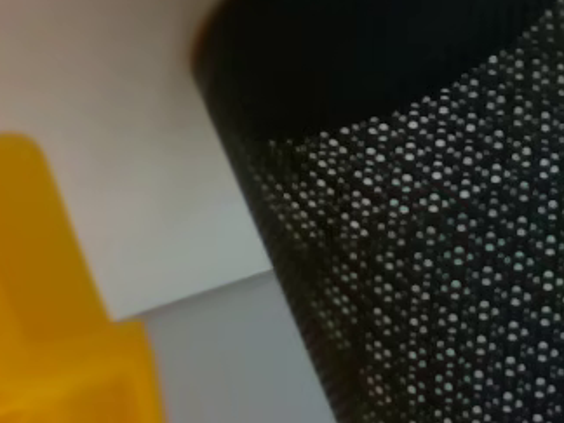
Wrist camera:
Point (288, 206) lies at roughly 6.9 inches from the camera.
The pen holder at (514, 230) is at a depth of 6.2 inches.
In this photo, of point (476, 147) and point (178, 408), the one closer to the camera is point (476, 147).
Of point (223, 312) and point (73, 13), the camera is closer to point (73, 13).
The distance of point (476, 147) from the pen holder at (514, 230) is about 0.6 inches.
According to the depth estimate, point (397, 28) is 6.6 inches from the camera.
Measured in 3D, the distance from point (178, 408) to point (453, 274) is 8.8 inches.
